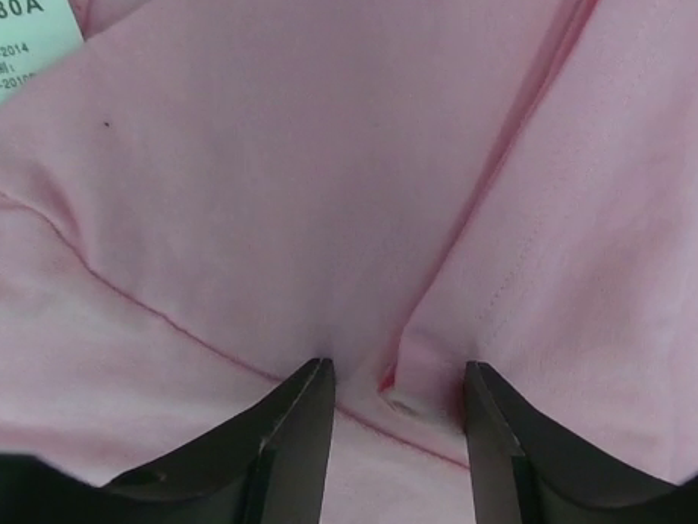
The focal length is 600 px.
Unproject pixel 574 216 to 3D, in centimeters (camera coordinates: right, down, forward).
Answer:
(5.5, -1.1, 14.2)

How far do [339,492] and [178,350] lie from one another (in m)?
0.061

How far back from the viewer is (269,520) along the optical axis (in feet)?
0.258

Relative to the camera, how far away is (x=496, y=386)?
113mm

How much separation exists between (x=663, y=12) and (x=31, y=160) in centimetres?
13.9

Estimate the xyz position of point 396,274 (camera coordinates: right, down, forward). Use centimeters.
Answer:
(1.2, 0.3, 14.5)

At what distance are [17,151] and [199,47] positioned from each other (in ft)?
0.140

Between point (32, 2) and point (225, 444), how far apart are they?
0.303ft

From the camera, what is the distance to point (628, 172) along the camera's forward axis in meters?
0.139

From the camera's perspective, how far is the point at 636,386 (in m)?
0.159

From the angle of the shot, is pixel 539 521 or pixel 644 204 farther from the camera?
pixel 644 204

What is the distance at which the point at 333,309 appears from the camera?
5.77 inches

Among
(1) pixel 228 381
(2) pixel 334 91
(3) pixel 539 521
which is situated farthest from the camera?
(1) pixel 228 381

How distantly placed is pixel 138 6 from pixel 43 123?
30mm

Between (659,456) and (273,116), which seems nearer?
(273,116)

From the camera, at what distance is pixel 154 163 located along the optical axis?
5.25 inches

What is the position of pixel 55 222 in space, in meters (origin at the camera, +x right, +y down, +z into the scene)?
(-0.063, -0.008, 0.134)

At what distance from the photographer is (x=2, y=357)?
0.146 meters

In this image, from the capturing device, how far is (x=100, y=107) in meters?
0.128

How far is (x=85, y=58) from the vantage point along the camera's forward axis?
12.5cm

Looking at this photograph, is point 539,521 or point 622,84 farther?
point 622,84

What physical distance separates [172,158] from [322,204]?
34 millimetres

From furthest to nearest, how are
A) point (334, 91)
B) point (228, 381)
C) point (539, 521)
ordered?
point (228, 381)
point (334, 91)
point (539, 521)
